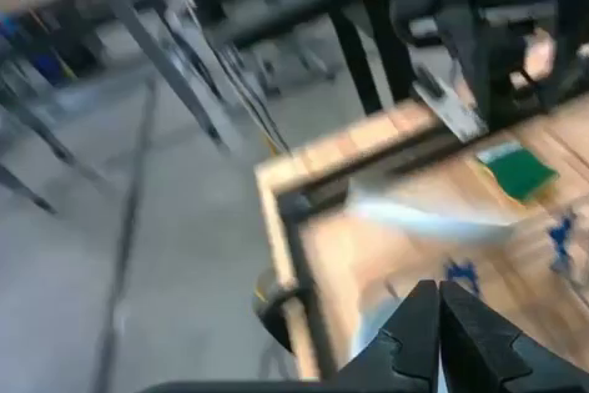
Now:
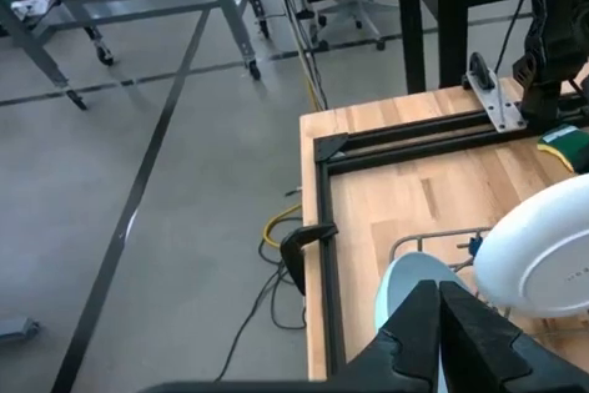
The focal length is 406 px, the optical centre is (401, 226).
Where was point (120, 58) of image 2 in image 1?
[77, 151]
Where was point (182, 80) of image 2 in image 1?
[143, 159]
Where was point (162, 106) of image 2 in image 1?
[126, 189]
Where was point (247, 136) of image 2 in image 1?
[219, 199]
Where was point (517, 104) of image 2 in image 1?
[472, 106]
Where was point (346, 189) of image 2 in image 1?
[316, 233]
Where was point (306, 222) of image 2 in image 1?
[282, 278]
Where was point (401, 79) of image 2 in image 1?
[358, 107]
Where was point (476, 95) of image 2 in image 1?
[428, 106]
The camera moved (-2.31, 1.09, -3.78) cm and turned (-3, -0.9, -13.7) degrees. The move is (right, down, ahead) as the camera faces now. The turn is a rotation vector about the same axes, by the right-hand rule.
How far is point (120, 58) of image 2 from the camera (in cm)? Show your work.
Match in image 1: (77, 151)
Lens distortion: small
Corrected for the turn = (77, 151) rotated by (3, 0.9, 13.7) degrees = (112, 55)
Disparity in x = 112 - 120 = -8 px, too small to triangulate
Depth ≈ 277.6 cm
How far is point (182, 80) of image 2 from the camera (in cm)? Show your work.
Match in image 1: (143, 159)
Lens distortion: small
Corrected for the turn = (143, 159) rotated by (3, 0.9, 13.7) degrees = (174, 79)
Disparity in x = 174 - 182 = -8 px, too small to triangulate
Depth ≈ 251.2 cm
